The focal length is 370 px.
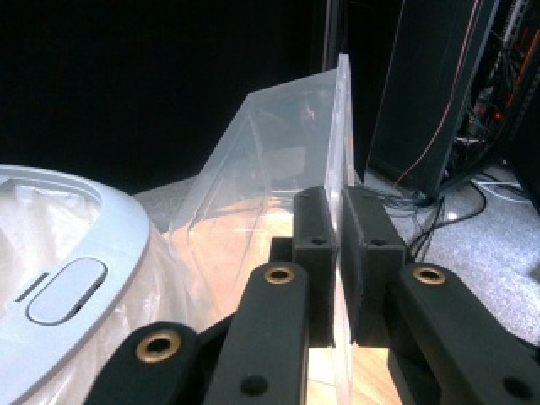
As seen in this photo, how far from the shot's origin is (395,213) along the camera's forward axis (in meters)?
1.626

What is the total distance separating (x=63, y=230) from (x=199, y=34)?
1065 millimetres

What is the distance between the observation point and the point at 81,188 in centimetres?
26.9

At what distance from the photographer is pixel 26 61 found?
0.989 m

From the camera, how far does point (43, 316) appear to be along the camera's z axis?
0.175 m

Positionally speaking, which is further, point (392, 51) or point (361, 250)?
point (392, 51)

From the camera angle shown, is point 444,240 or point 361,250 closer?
point 361,250

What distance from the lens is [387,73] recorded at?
1.296 m

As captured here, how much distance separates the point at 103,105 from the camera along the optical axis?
1.154 m

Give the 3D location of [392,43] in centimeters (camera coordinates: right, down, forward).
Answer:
(42.0, -54.7, 122.5)

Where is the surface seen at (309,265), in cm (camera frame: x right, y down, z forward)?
(0.9, 1.4, 8.0)

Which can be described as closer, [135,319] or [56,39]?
[135,319]

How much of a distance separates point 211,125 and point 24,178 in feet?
3.855

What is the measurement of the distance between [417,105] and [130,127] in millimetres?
1063

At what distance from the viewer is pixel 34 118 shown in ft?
3.495

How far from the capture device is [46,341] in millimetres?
168

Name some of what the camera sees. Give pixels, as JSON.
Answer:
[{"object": "container", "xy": [277, 169]}]

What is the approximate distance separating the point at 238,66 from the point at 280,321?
1392 millimetres
